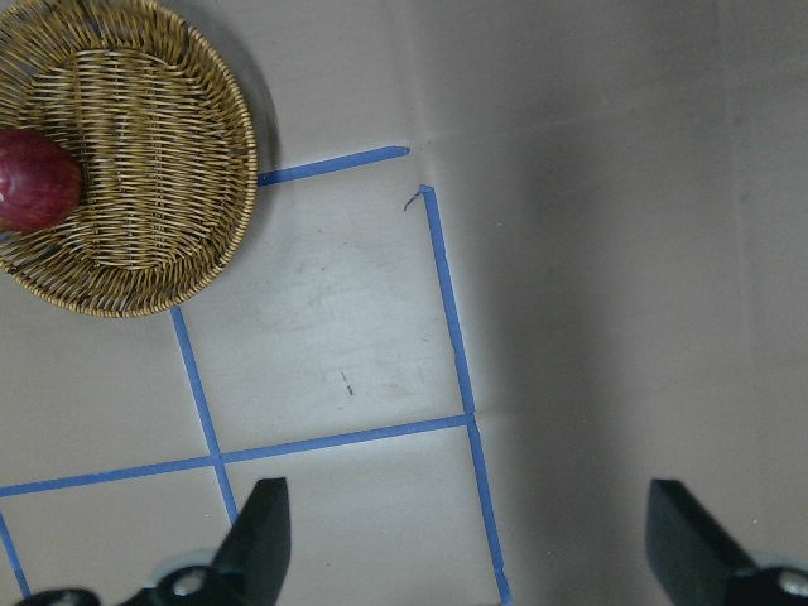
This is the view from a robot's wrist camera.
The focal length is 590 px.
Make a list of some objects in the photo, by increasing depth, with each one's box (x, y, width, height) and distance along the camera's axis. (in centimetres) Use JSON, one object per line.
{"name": "red apple", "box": [0, 129, 82, 103], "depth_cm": 43.6}
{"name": "woven wicker basket", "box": [0, 0, 258, 317], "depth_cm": 47.3}

